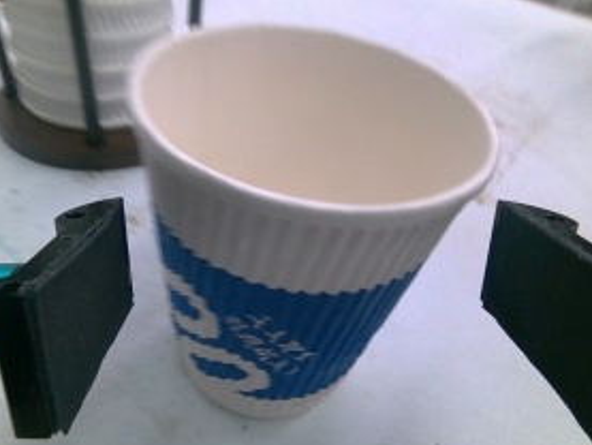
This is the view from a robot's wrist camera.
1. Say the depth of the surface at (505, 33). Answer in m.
Roughly 0.478 m from the viewpoint.
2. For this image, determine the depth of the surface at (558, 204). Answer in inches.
Roughly 10.0 in.
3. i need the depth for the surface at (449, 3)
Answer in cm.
I'd estimate 53.4 cm.
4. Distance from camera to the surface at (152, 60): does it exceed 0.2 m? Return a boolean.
False
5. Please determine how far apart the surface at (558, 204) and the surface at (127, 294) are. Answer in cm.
About 23.8 cm apart.
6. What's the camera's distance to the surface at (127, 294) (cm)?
Depth: 9.6 cm.
